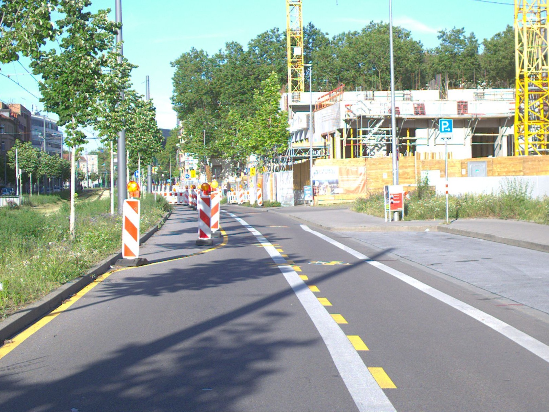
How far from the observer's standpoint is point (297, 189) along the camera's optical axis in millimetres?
76473

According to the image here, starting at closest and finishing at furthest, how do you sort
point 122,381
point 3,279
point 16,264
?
point 122,381, point 3,279, point 16,264

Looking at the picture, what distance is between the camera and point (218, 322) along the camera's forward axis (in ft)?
41.9

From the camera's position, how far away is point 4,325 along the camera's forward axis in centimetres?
1149

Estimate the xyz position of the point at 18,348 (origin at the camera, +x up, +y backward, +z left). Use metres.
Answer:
(-1.28, -10.70, 2.33)

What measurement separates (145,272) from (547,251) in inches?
359

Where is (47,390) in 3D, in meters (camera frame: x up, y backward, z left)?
(-1.34, -8.62, 1.66)

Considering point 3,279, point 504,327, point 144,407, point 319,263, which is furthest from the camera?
point 319,263

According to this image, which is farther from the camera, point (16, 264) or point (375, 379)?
point (16, 264)

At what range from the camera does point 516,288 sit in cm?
1709

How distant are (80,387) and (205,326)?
3.74m

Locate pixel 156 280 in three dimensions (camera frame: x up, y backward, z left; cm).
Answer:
(-114, -1825, 183)

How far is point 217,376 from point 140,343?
1933 millimetres

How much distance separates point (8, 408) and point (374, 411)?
97.5 inches

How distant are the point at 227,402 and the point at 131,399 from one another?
0.70 meters

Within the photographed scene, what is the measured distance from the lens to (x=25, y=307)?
43.6 feet

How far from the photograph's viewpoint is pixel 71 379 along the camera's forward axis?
914cm

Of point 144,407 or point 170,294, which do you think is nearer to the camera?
point 144,407

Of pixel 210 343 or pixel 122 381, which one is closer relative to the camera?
pixel 122 381

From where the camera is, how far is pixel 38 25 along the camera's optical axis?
58.4ft

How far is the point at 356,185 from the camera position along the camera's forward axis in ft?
236

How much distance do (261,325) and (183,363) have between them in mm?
2758

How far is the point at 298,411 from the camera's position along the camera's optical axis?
25.9ft
